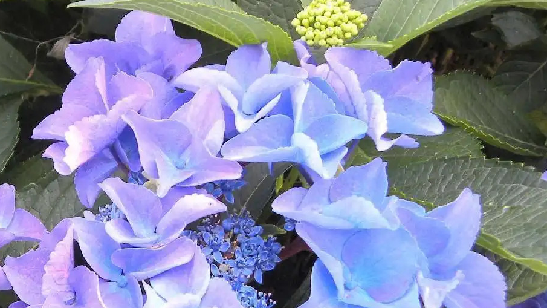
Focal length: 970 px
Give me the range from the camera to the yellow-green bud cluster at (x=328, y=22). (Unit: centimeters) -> about 34.4 centimeters
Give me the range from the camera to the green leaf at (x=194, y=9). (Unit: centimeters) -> about 32.7 centimeters
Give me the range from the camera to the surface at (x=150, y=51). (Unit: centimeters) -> about 34.3 centimeters
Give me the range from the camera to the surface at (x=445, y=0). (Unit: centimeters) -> about 34.6 centimeters
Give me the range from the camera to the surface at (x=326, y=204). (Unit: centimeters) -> about 29.9 centimeters
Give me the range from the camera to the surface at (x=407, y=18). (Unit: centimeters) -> about 36.0 centimeters
